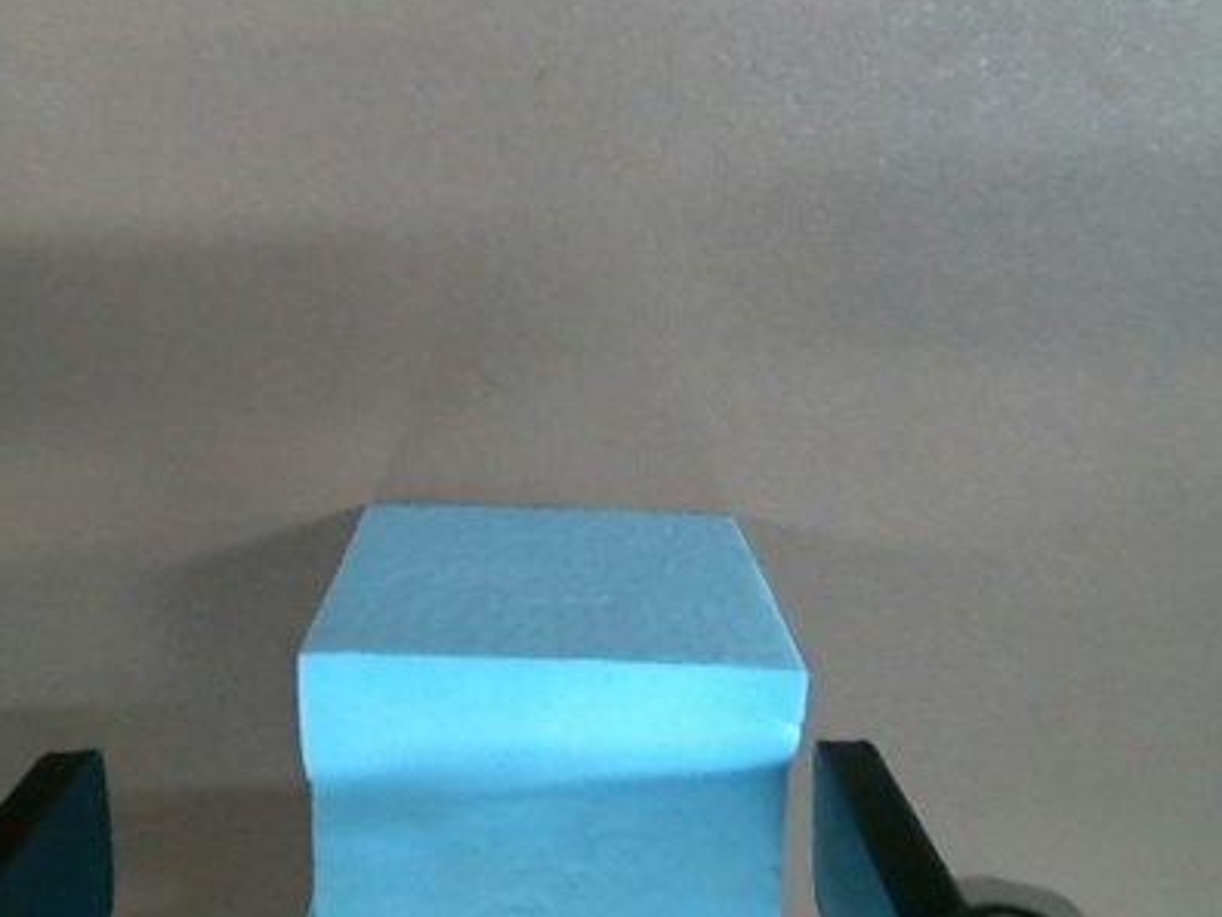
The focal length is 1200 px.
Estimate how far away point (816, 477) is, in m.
0.195
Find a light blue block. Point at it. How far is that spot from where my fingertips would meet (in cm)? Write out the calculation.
Where the fingertips would meet: pixel (462, 766), depth: about 16.4 cm
Light blue block: pixel (550, 699), depth: about 14.0 cm
Ahead = object depth - fingertip depth = 14.0 - 16.4 = -2.4 cm
Right of the fingertips: about 1.2 cm
Down from the fingertips: about -1.7 cm
Distance = sqrt(ahead^2 + right^2 + down^2) = sqrt((-2.4)^2 + 1.2^2 + (-1.7)^2) = 3.2 cm
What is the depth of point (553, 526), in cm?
18.7
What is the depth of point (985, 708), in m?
0.201
